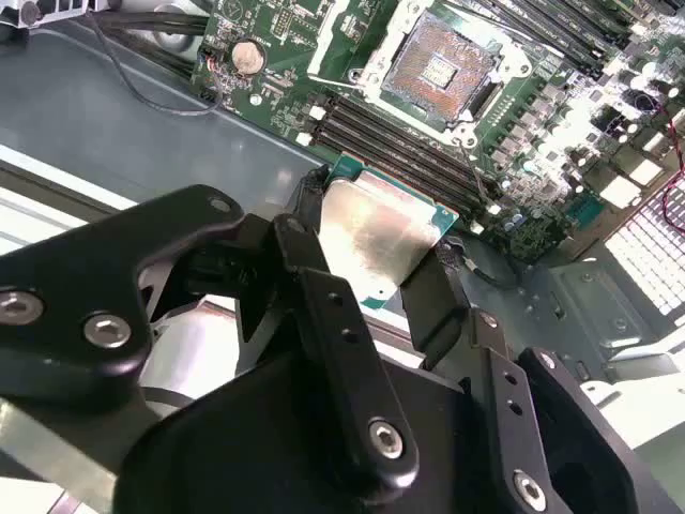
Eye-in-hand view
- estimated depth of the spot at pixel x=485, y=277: 12.0 inches
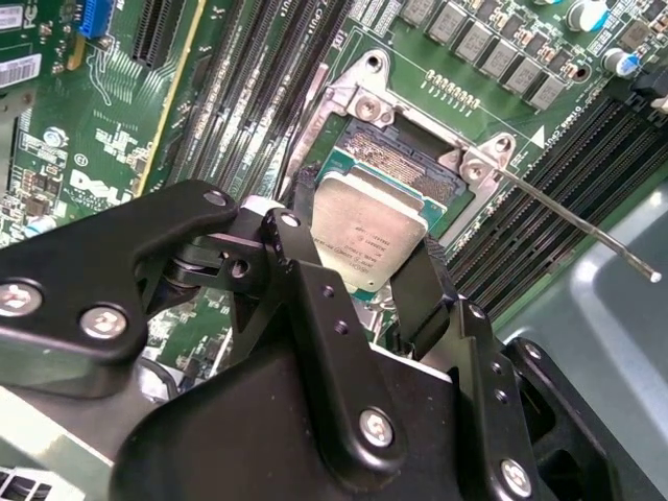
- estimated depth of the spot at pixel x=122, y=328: 2.5 inches
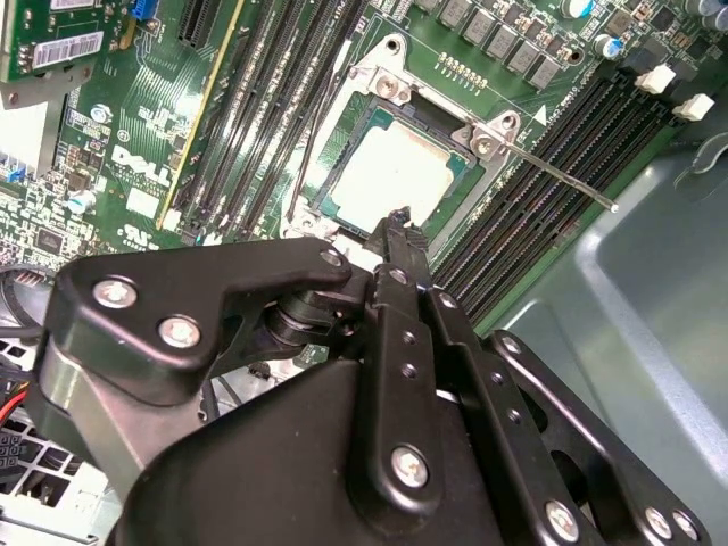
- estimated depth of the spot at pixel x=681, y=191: 7.0 inches
